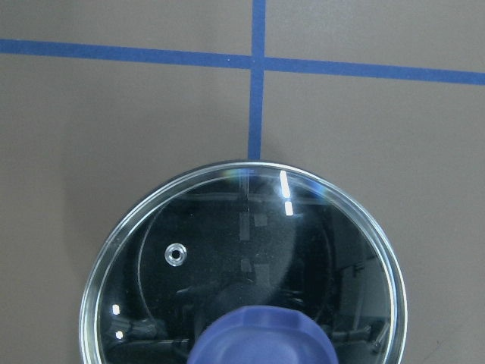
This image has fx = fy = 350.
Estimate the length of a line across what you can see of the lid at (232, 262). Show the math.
Physical size: about 17.9 cm
Edge pixels: (95, 262), (396, 262)
Size in pixels = 396 - 95 = 301 px
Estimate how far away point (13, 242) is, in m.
0.257
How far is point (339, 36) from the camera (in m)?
0.272
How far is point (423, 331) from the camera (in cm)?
29.7
